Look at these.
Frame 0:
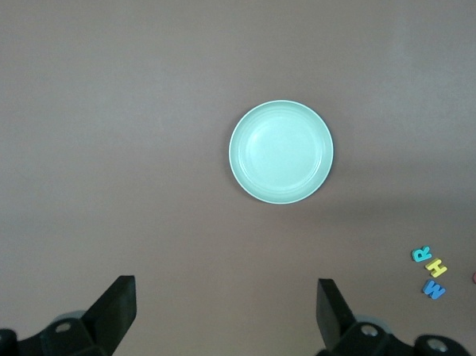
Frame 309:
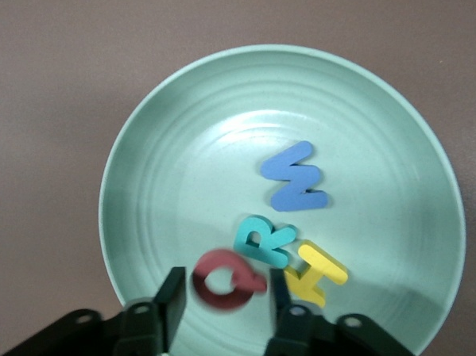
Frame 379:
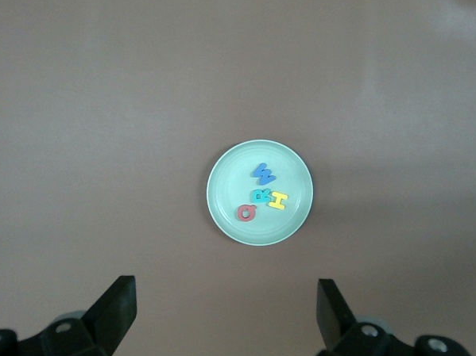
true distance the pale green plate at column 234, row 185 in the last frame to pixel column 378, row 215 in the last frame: 12 inches
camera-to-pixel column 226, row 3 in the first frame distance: 23 inches
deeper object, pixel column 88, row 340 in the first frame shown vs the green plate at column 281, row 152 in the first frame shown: The green plate at column 281, row 152 in the first frame shown
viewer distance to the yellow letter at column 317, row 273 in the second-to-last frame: 7 inches
